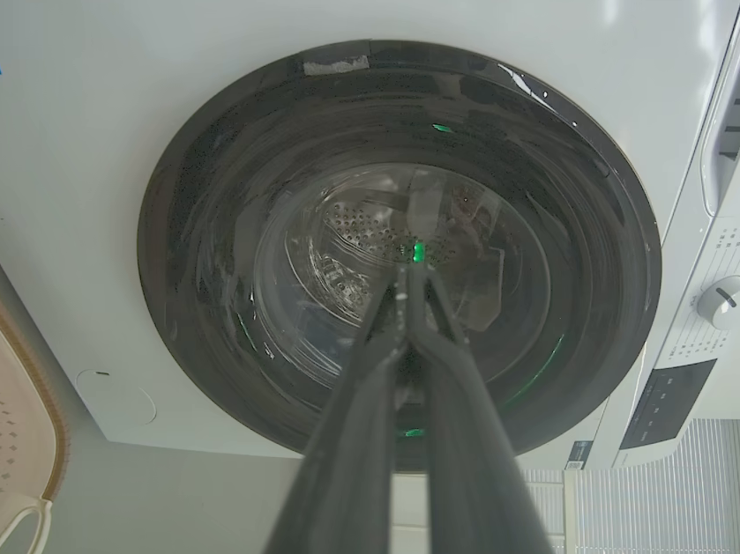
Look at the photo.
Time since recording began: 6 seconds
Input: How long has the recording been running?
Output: 6 seconds
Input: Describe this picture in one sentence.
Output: A dark gripper points at the round, dark-rimmed glass door of a white front-loading washing machine, with green light reflecting off the glass.
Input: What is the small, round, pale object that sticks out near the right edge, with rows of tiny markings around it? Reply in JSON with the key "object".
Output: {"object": "control dial"}
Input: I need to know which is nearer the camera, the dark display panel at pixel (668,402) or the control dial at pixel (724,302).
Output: The control dial.
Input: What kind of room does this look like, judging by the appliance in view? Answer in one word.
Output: Laundry
